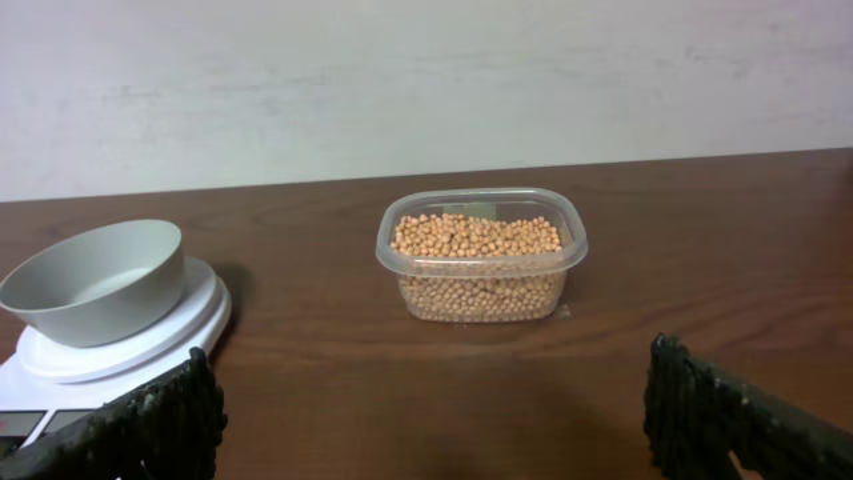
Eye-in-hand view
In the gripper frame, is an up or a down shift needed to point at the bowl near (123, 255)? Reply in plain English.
In gripper coordinates, pointing straight at the bowl near (123, 255) requires the gripper to move down.
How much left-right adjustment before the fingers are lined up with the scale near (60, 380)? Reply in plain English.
Just about 25.1 centimeters to the left.
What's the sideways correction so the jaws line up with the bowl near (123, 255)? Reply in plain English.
26.1 centimeters to the left to line up with the bowl near (123, 255).
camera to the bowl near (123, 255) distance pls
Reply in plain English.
Roughly 37.2 centimeters.
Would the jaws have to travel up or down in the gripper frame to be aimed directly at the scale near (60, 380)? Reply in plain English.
In gripper coordinates, the vertical direction toward the scale near (60, 380) is down.
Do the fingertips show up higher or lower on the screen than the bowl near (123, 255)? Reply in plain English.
In the 2D image, the fingertips appear lower than the bowl near (123, 255).
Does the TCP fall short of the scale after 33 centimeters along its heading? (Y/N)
N.
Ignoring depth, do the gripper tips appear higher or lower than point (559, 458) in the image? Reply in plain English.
The gripper tips are higher in the image.
